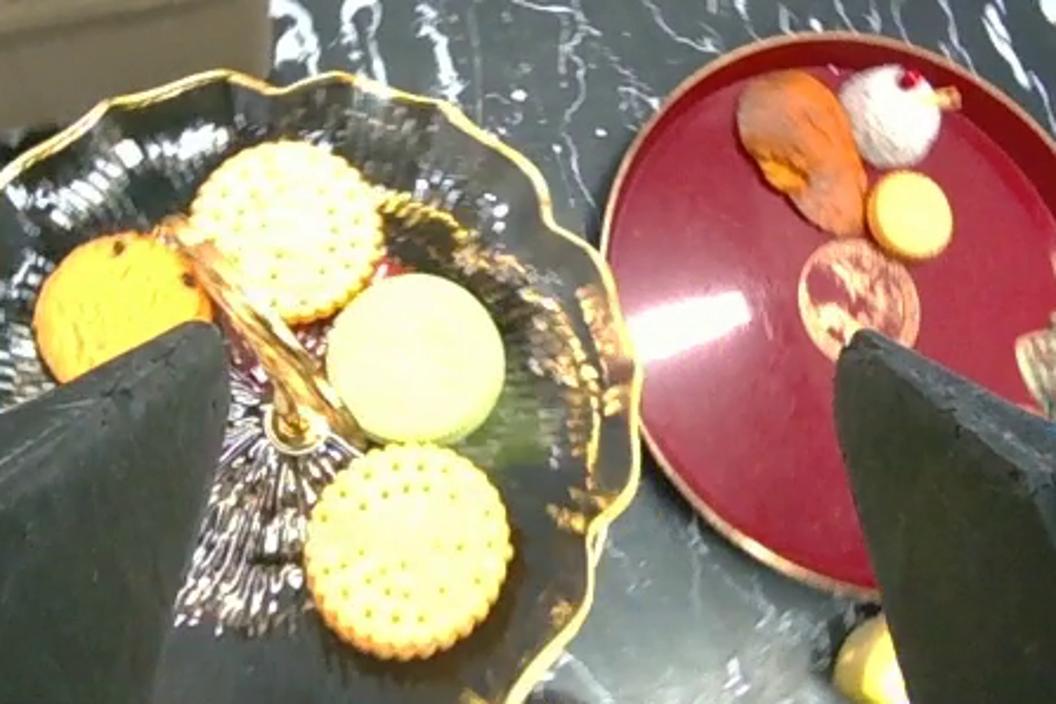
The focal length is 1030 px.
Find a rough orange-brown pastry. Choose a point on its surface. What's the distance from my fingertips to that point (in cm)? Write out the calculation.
Where the fingertips would meet: at (527, 339), depth ≈ 14.9 cm
Rough orange-brown pastry: at (794, 135), depth ≈ 55.6 cm
Forward = object depth − fingertip depth = 55.6 − 14.9 = 40.7 cm
Right of the fingertips ≈ 13.9 cm
Down from the fingertips ≈ -6.2 cm
Total distance = √(forward² + right² + down²) = √(40.7² + 13.9² + (-6.2)²) = 43.5 cm
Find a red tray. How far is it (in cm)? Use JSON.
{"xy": [747, 315], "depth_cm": 54.0}
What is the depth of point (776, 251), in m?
0.554
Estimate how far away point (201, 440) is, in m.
0.138
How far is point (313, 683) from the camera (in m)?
0.222
